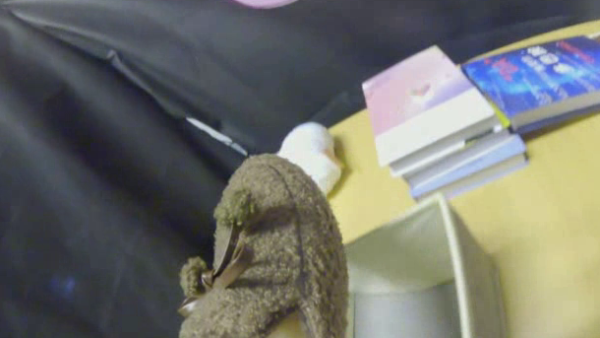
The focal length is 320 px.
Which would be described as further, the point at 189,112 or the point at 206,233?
the point at 189,112

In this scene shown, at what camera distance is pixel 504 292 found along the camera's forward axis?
0.26 m

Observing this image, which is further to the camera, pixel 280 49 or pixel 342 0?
pixel 280 49

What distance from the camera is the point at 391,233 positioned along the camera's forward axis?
23.4cm

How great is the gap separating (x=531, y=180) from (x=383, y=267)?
227mm

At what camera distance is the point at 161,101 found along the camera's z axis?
0.81m

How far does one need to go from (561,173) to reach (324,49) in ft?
1.98

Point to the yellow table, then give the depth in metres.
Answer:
(582, 200), 0.253 metres

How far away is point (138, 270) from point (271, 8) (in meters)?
0.72

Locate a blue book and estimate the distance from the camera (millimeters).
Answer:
(558, 77), 318 millimeters

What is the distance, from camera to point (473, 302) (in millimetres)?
154

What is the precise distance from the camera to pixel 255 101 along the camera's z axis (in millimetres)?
841

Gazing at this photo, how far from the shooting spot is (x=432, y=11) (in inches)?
24.18

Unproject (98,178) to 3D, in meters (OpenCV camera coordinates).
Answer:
(-0.436, -0.004, 0.608)

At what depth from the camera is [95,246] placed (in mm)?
544

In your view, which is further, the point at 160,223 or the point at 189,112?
the point at 189,112

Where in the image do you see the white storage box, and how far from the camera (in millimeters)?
[474,299], 157 millimeters

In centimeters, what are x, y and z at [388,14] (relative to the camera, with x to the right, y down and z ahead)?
(18.0, -42.0, 64.5)

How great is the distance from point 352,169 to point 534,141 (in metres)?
0.33

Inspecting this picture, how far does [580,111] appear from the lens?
296 millimetres

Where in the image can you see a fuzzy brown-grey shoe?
(272,269)
